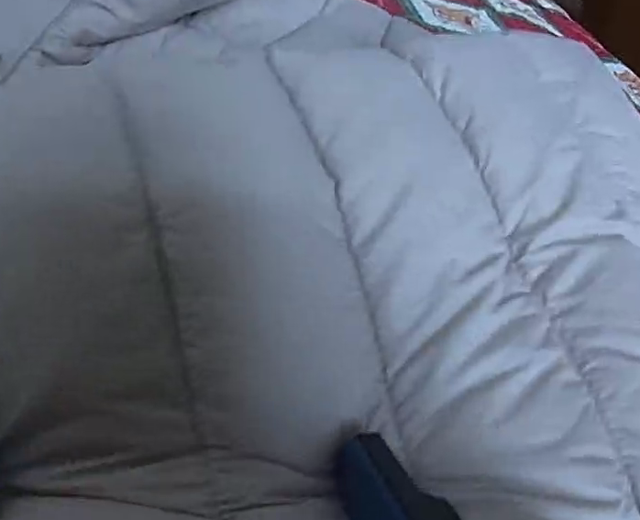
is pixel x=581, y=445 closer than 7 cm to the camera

No.

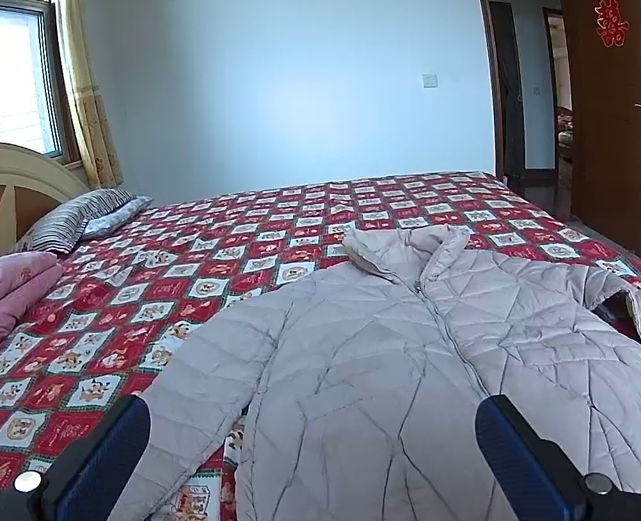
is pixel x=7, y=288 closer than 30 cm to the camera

No.

